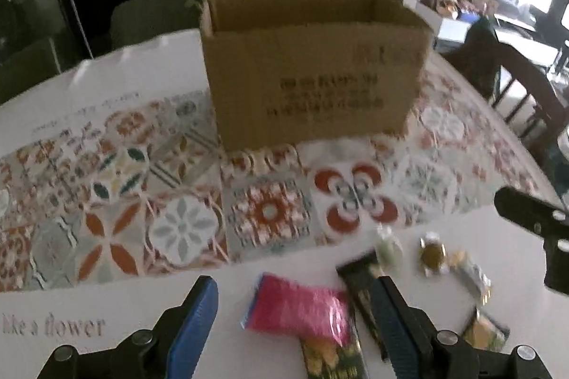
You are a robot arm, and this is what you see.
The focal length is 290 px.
Operator: Which of these is tinier in real life, the cardboard box at (301, 65) or the pink wrapper?
Robot: the pink wrapper
Operator: Should the patterned cloth at (140, 191) be slid right or left to be centred horizontally, assuming the camera doesn't move?
Robot: right
Operator: Toward the pink wrapper: must the patterned cloth at (140, 191) shift left or right in the frame?
Robot: right
Operator: Along the camera's axes, how far is it from the brown packet at (364, 270) to the patterned cloth at (140, 191) in each of left/right, up/down and forward/back?
Robot: left 24 cm / up 7 cm / forward 6 cm
Operator: Going by the picture alone, is the patterned cloth at (140, 191) up or down from the cardboard box at (301, 65)? One word.
Robot: down
Operator: For the patterned cloth at (140, 191) to end up at the cardboard box at (301, 65), does it shift right or left?
Robot: right
Operator: Down or up in the picture: which way must the cardboard box at (301, 65) go to end up at the pink wrapper?
Robot: down
